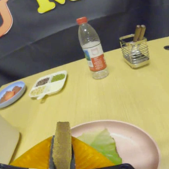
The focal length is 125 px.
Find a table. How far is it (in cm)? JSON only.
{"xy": [156, 87], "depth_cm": 27.2}
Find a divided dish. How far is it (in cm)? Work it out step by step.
Pixel: (48, 84)
Opposite edges: (30, 92), (67, 77)
Span in the image = √((67 − 30)² + (92 − 77)²) = 40 px
Physical span ≈ 16.6 cm
Distance = focal length × physical span ÷ span in the image = 125 × 16.6 ÷ 40 = 51.9 cm
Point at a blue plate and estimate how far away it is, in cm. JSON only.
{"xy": [8, 94], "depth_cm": 54.1}
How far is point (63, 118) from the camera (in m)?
0.311
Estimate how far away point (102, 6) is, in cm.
57.6
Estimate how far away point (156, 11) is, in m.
0.501
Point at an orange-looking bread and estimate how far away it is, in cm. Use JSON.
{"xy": [86, 159], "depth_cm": 8.6}
